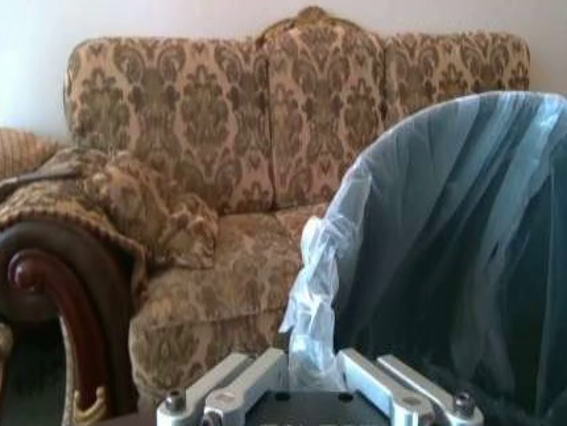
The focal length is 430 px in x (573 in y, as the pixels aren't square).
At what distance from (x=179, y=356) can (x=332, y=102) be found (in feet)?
3.381

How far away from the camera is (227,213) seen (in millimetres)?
1661

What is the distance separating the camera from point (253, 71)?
1695 mm

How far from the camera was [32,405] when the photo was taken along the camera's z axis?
1.469m

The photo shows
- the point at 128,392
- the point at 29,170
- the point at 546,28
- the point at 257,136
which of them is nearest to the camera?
the point at 128,392

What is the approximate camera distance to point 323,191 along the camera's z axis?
1.769 meters

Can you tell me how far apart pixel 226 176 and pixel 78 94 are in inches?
22.49

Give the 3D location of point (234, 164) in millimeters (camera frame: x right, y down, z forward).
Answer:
(-193, -143, 1668)

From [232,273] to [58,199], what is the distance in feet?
1.562

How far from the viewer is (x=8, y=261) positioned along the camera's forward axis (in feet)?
3.298

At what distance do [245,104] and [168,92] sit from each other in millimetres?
298

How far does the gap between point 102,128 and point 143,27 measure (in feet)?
1.509

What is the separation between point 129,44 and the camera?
5.166 ft

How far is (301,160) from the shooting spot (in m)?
1.752

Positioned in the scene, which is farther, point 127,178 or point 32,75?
point 32,75

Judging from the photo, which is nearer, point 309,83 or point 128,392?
point 128,392

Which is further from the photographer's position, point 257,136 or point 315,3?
point 315,3

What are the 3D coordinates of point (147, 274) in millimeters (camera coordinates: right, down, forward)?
(-397, 135, 1246)

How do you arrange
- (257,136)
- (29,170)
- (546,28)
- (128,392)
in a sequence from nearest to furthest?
(128,392) → (29,170) → (257,136) → (546,28)

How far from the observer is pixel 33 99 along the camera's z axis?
5.747ft

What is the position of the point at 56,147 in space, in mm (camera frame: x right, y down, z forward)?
(-827, -180, 1544)

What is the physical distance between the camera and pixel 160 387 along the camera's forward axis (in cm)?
111.7

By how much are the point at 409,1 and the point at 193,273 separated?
1561 mm
